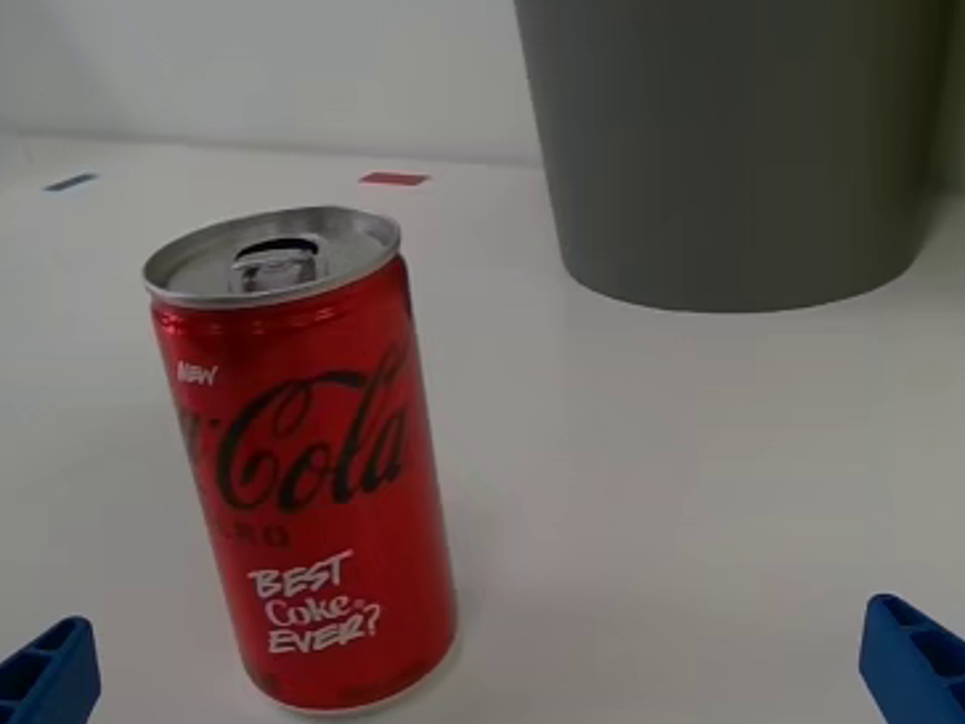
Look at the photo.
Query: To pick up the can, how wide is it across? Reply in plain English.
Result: Measured across, the can comes to 49 millimeters.
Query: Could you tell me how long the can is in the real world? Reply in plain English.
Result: The length of the can is about 108 millimeters.
